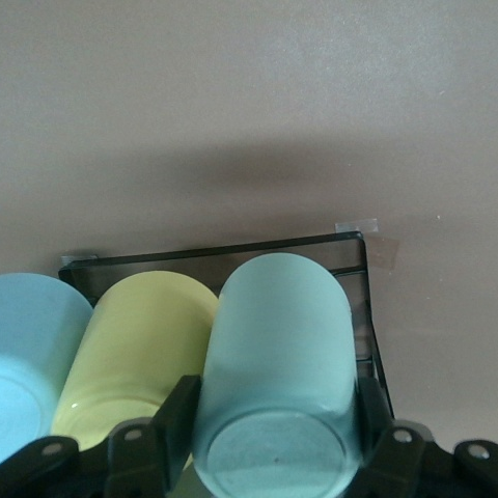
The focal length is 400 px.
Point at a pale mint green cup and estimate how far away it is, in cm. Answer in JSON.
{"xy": [275, 435], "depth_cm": 12.3}
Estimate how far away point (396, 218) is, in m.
0.290
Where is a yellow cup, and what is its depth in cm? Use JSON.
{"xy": [145, 339], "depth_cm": 16.5}
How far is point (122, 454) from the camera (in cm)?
10.5
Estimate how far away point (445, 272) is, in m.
0.304
